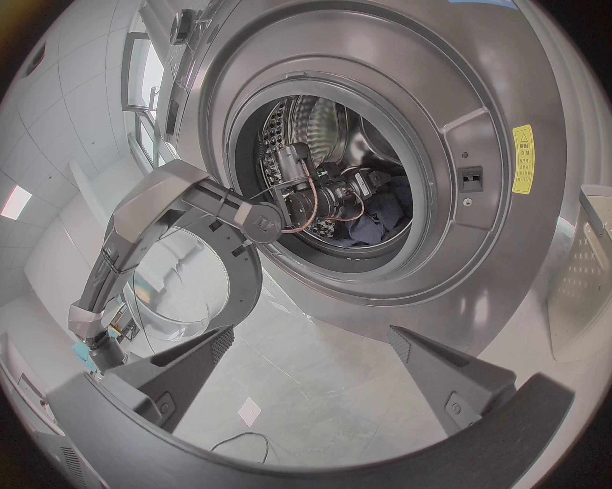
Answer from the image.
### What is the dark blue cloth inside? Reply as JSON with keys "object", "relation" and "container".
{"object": "dark blue cloth", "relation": "in", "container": "washing machine drum"}

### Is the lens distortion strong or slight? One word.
Strong

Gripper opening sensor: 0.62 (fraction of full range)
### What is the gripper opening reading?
0.62 of full range

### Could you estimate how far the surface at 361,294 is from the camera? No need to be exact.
31 cm

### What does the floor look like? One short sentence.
The floor is pale, smooth and shiny.

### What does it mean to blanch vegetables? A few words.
Boil briefly, then chill in ice water

